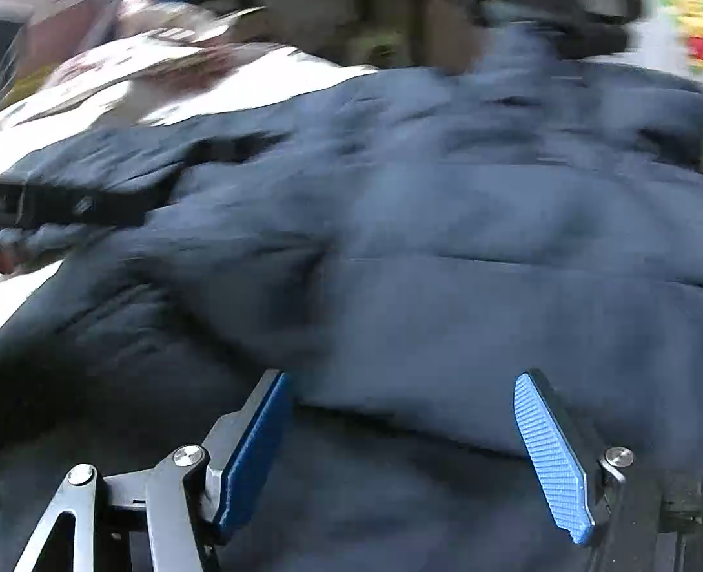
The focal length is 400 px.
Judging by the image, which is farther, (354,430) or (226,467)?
(354,430)

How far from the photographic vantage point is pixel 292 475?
5.54 inches

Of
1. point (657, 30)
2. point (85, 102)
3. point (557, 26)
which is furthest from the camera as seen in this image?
point (657, 30)

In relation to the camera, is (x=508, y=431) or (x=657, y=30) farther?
(x=657, y=30)

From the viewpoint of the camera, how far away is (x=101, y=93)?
398 mm

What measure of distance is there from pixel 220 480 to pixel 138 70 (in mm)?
558

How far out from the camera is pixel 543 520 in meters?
0.116

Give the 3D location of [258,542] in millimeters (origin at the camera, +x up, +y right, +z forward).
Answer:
(-93, -37, 121)

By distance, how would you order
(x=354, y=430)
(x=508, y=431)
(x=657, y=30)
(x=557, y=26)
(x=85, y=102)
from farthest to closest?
(x=657, y=30), (x=557, y=26), (x=85, y=102), (x=354, y=430), (x=508, y=431)

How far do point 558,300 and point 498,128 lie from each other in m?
0.172

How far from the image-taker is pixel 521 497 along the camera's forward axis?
124 millimetres

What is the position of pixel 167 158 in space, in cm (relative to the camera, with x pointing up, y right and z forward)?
(9.7, -14.5, 27.4)

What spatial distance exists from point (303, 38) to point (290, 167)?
5.133ft

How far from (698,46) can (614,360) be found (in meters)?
1.802

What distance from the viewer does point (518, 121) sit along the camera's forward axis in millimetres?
273

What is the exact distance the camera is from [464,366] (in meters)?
0.147

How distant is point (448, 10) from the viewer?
57.30 inches

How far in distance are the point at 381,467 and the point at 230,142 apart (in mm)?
244

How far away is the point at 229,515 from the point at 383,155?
0.244 metres

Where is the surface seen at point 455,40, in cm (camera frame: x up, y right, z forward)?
(114.5, 45.5, 155.0)

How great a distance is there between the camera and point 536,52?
0.262 m

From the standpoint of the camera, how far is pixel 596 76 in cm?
25.1
